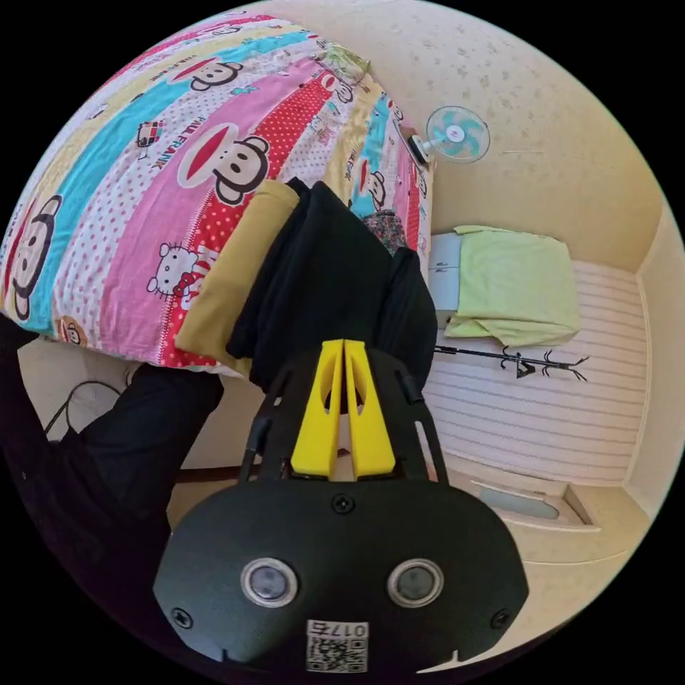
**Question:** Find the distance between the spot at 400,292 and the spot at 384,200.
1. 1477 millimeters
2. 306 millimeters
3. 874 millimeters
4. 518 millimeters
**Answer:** 4. 518 millimeters

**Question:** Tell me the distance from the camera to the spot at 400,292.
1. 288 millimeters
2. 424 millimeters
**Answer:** 2. 424 millimeters

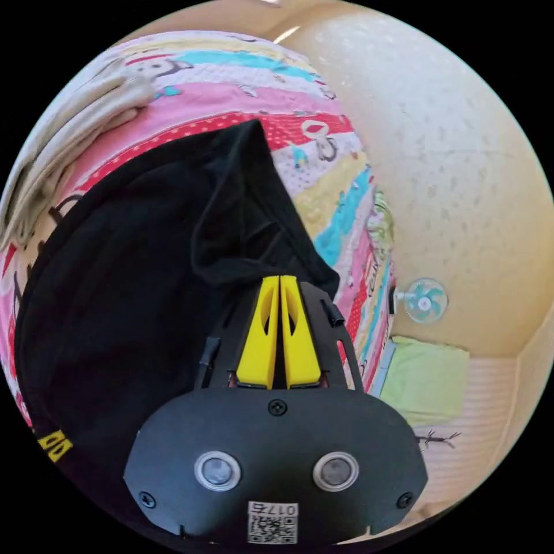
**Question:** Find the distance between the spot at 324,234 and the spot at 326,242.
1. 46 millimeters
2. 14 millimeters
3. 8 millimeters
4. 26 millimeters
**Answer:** 4. 26 millimeters

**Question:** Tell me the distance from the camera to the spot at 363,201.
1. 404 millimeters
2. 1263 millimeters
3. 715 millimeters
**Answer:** 3. 715 millimeters

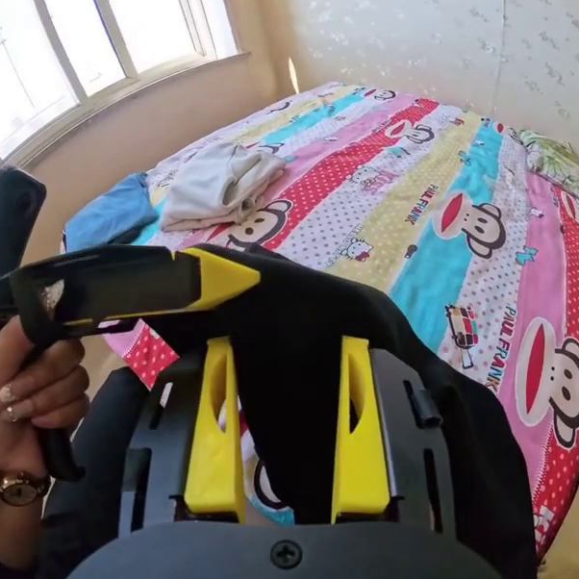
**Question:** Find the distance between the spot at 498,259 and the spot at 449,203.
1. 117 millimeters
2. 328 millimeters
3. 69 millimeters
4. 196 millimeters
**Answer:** 4. 196 millimeters

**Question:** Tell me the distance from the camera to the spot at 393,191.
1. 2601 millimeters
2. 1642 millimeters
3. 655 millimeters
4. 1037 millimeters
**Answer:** 3. 655 millimeters

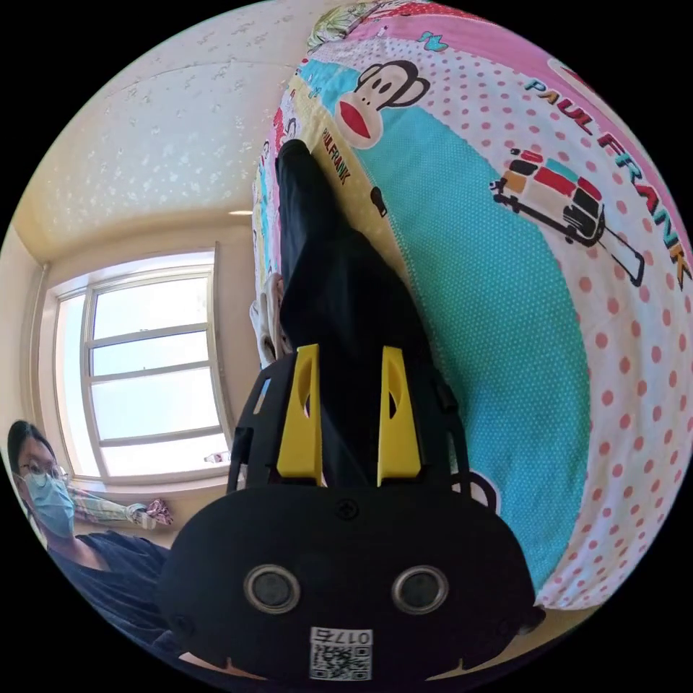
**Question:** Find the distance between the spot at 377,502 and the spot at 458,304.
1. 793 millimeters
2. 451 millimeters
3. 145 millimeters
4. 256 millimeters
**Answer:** 3. 145 millimeters

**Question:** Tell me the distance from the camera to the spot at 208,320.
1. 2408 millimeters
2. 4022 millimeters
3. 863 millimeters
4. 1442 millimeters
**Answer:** 4. 1442 millimeters

